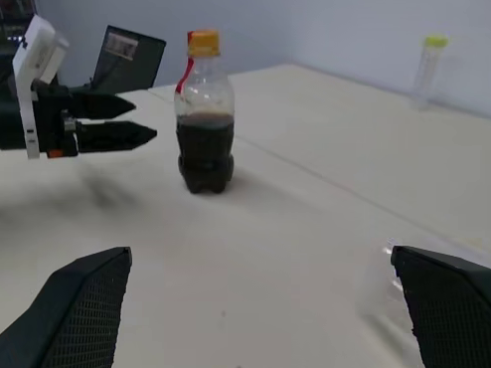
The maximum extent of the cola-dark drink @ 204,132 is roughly 3.0 in.
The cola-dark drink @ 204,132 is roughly 1.9 in across.
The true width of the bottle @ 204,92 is 2.3 in.
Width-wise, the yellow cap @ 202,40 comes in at 1.1 in.
